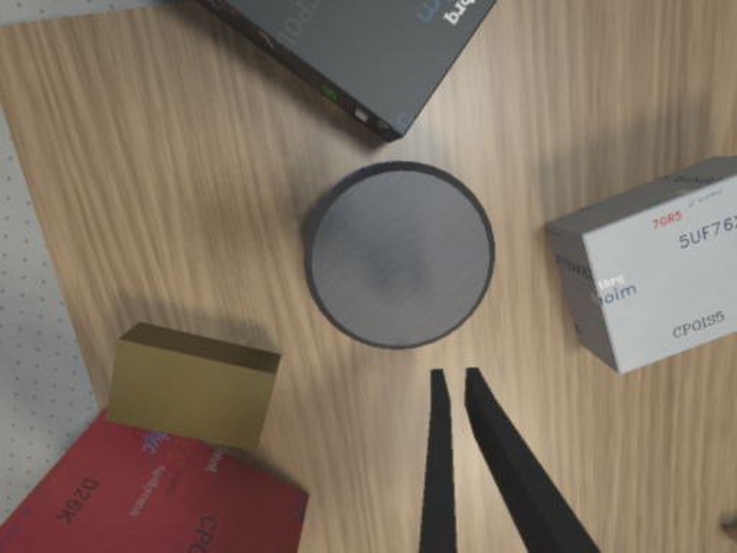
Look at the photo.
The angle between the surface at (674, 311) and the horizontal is 0°.
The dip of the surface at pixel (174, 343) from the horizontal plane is 89°.
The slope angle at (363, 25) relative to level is 0°.
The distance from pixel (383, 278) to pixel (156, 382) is 12.1 centimetres.
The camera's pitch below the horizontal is 75°.
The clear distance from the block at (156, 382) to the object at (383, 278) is 4.0 centimetres.
